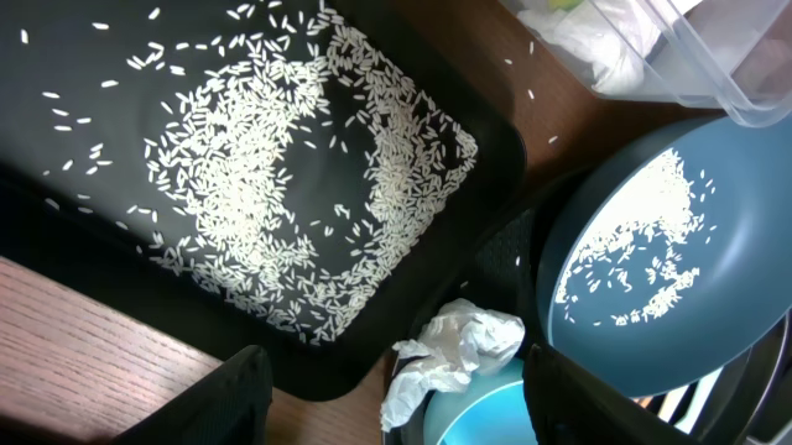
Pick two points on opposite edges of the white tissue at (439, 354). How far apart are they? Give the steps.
True span ~ 4.6 cm
Edges: (423, 327), (461, 391)
Span in the image = sqrt((461 - 423)**2 + (391 - 327)**2) = 74 px
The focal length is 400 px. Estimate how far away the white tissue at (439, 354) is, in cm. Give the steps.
Distance from the camera = focal length * true span / span in the image = 400 * 4.6 / 74 = 24.9 cm
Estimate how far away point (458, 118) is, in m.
0.23
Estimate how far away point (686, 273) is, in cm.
30.2
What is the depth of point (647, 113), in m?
0.27
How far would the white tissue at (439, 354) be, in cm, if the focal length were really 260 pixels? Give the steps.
Distance from the camera = focal length * true span / span in the image = 260 * 4.6 / 74 = 16.2 cm
